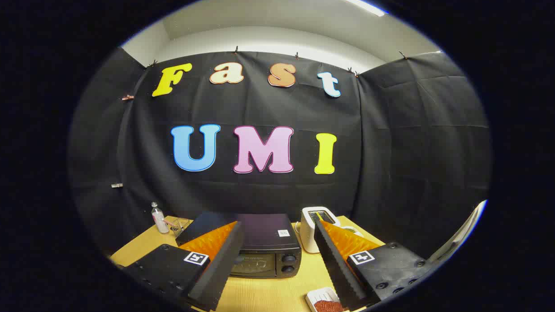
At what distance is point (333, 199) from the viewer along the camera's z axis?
95.5 centimetres

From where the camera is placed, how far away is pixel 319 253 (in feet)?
1.422

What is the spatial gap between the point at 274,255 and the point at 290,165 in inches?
26.23

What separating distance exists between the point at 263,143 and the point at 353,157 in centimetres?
67.2

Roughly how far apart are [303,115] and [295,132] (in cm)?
15.2

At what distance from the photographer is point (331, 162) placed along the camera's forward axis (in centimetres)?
96.0

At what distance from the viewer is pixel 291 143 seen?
2.975 feet

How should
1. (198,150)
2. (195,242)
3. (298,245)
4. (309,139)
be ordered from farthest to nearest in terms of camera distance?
(309,139)
(198,150)
(298,245)
(195,242)

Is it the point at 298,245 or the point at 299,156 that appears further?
the point at 299,156

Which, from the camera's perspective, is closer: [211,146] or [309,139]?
[211,146]

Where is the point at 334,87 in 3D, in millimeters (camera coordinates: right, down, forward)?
(460, -643, 1010)

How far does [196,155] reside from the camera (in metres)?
0.791

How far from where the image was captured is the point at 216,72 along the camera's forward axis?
821mm

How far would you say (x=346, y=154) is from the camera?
98.8 cm

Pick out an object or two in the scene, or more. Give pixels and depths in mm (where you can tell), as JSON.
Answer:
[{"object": "small clear bottle", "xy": [159, 218]}, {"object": "wooden table", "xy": [265, 296]}, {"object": "black toaster oven", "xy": [267, 246], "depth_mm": 281}, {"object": "white pop-up toaster", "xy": [310, 229], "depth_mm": 450}, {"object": "wire basket", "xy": [179, 225]}, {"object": "small white tray", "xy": [317, 294]}]

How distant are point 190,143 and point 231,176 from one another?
34.5cm

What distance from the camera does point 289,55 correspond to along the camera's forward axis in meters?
0.950

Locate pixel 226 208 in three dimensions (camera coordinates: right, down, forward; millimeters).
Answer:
(-313, 363, 809)
